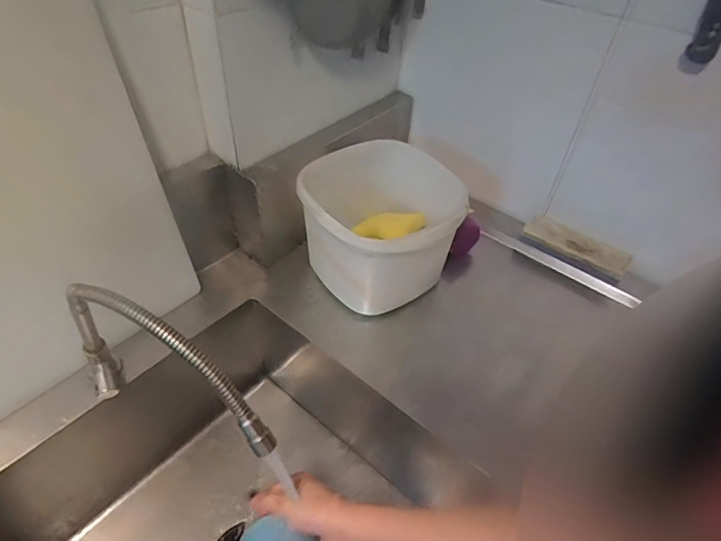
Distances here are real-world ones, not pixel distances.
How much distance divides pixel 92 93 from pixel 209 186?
0.221 m

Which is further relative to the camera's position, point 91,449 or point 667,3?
point 91,449

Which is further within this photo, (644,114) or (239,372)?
(239,372)

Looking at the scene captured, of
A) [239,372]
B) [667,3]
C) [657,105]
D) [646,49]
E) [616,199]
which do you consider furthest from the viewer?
[239,372]

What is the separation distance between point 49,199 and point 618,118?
2.437 ft

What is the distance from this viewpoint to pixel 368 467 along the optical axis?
0.773 m

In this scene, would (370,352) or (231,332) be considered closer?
(370,352)

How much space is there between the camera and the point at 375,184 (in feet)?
2.475

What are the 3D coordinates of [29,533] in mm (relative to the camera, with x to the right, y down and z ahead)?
(-437, 347, 614)

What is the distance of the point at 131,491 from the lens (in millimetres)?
723

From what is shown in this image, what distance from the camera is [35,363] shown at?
0.556 metres

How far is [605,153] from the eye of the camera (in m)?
0.712

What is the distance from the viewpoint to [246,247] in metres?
0.799

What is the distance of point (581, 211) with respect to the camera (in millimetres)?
827

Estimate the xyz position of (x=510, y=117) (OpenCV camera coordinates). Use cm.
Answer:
(38.0, -38.7, 117.8)

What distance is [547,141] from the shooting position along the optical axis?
1.197 m

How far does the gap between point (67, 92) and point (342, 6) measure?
38.5 centimetres

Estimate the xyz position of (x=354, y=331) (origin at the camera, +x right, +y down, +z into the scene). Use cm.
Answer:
(-0.8, 9.1, 69.6)

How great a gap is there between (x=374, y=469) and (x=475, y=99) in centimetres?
88.4

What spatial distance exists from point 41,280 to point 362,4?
1.889 feet

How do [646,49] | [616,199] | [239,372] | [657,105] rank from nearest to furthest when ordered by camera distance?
[657,105], [646,49], [616,199], [239,372]

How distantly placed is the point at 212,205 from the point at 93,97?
24.6 centimetres

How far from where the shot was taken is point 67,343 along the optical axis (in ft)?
1.912
